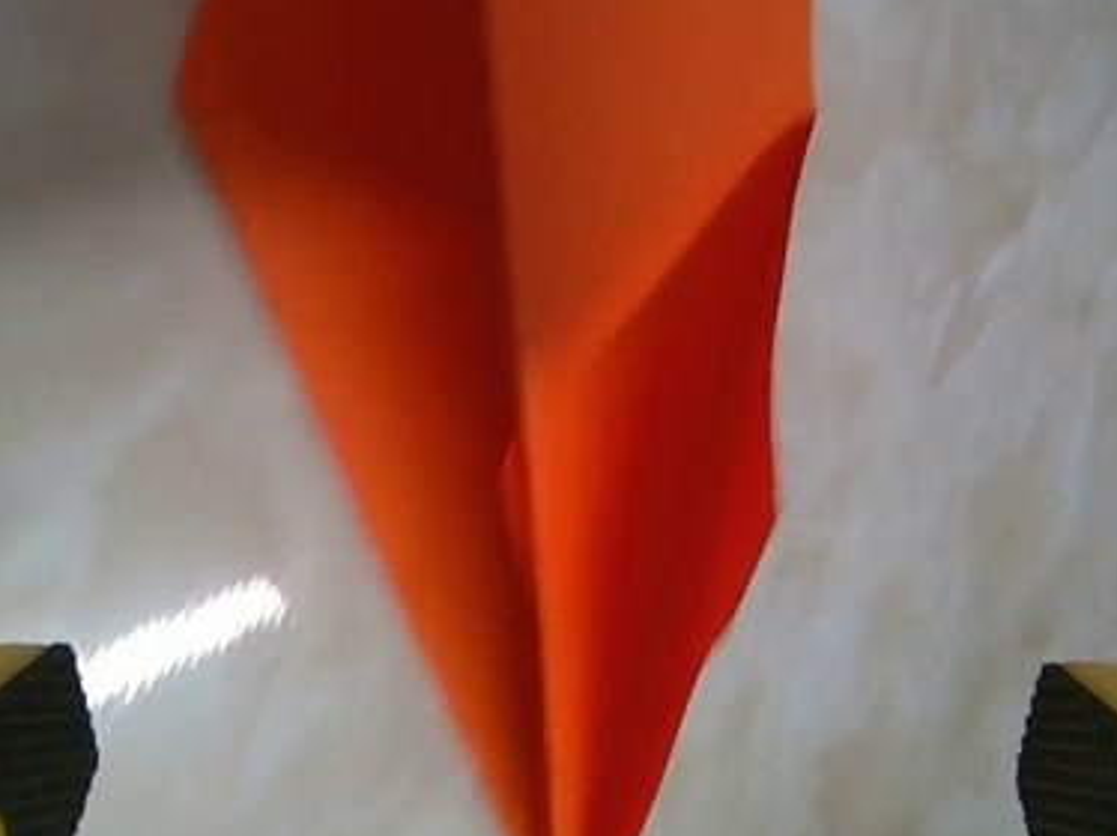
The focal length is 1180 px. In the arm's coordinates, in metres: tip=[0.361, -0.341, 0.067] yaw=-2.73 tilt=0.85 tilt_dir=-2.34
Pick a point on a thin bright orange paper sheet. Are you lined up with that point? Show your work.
Thin bright orange paper sheet: pixel (497, 79)
Spot straight below the gripper: (231, 549)
Offset right in the picture: about 0.034 m
Offset up in the picture: about 0.051 m
Picture right, in the arm's axes = (cos(yaw), sin(yaw)) = (cos(-2.73), sin(-2.73)) = (-0.916, -0.400)
Picture up, in the arm's axes = (-sin(yaw), cos(yaw)) = (0.400, -0.916)
Move = offset right * picture right + offset up * picture up = 0.034 * (-0.916, -0.400) + 0.051 * (0.400, -0.916) = (-0.011, -0.060) m
Target = tip + move = (0.361, -0.341) + (-0.011, -0.060) = (0.350, -0.401) m
Distance to move = sqrt((-0.011)^2 + (-0.060)^2) = 0.061 m
Lined up (within 0.02 m)? 0.061 >= 0.02, so no
